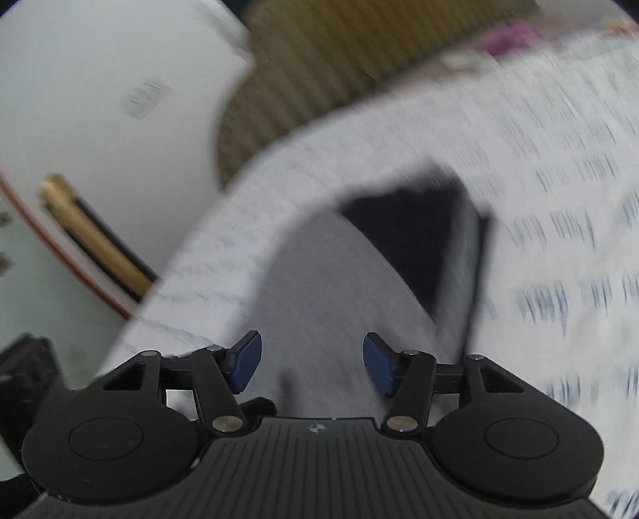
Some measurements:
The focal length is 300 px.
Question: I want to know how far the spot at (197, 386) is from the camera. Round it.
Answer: That's 7 centimeters.

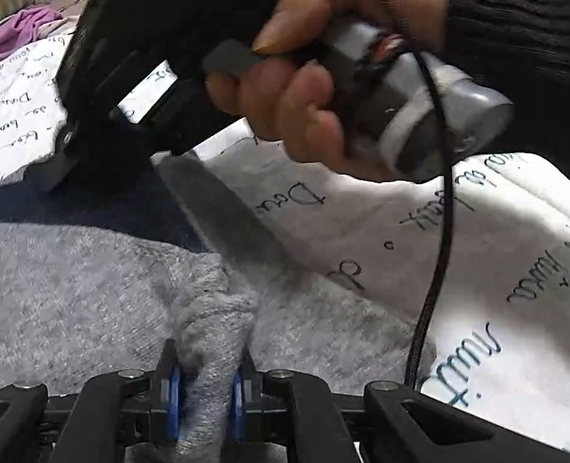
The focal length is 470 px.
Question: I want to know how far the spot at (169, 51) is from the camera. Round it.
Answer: That's 18 centimeters.

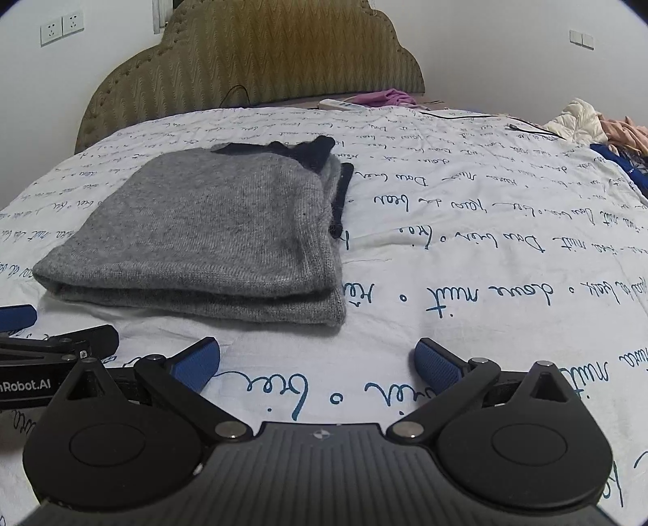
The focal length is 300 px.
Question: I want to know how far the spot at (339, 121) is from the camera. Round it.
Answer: That's 55 centimeters.

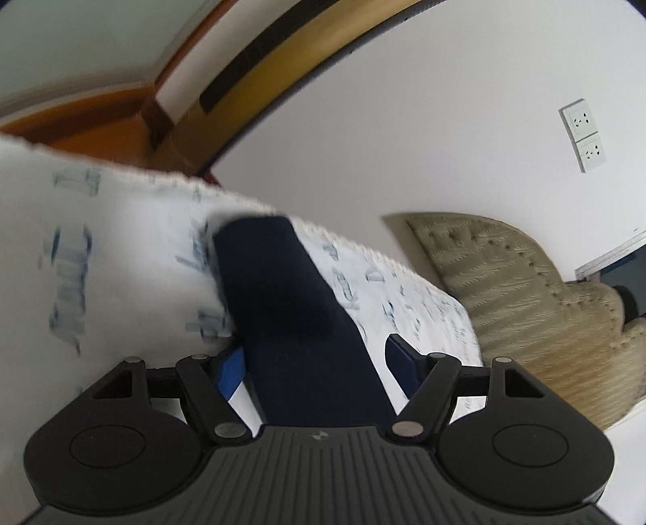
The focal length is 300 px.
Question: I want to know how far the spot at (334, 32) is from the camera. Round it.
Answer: That's 35 centimeters.

